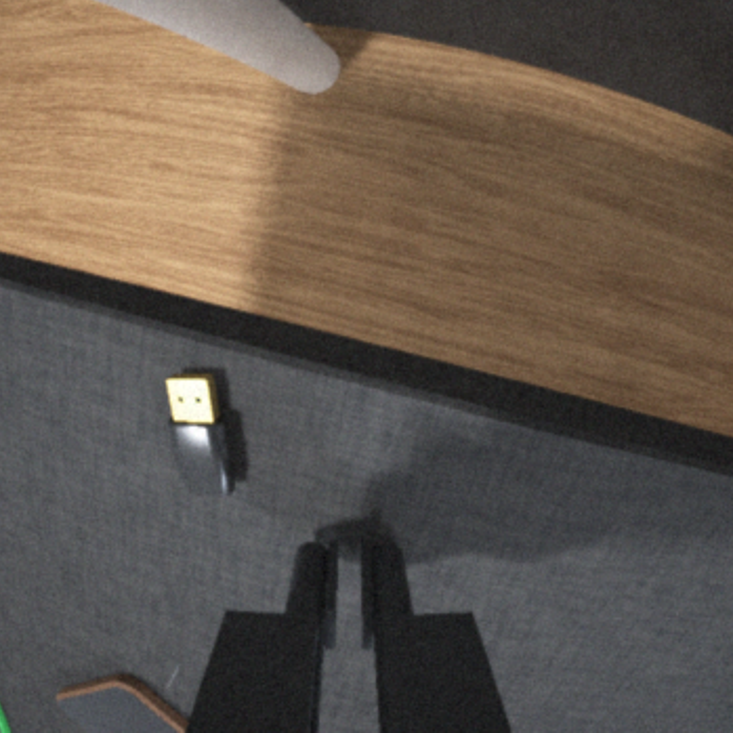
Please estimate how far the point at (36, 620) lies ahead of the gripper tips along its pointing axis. 4.4cm.
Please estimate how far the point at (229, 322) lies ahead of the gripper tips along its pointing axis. 1.6cm.
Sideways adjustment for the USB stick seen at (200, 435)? Left by 3.9cm.
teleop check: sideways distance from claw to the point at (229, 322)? Left by 3.4cm.
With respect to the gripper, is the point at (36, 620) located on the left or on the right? Left.
